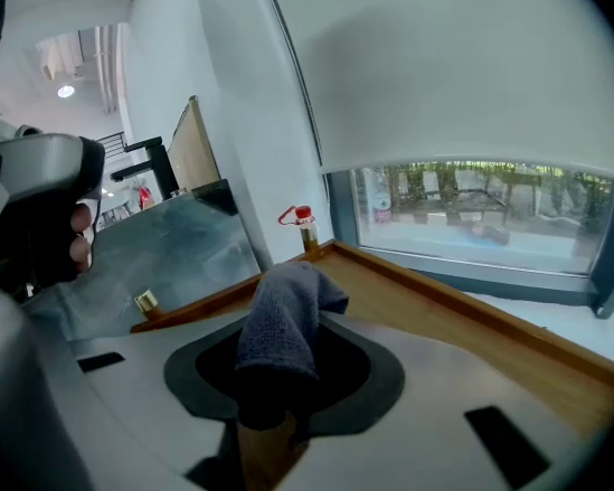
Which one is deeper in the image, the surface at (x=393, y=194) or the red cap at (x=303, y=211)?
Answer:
the surface at (x=393, y=194)
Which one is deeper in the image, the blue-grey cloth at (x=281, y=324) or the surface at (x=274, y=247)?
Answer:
the surface at (x=274, y=247)
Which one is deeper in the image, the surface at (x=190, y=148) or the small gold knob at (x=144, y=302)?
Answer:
the surface at (x=190, y=148)
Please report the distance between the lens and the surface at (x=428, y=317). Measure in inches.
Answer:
5.3in
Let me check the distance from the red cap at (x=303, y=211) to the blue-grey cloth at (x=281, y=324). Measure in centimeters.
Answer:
27.6cm
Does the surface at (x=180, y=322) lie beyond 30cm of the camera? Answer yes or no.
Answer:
no
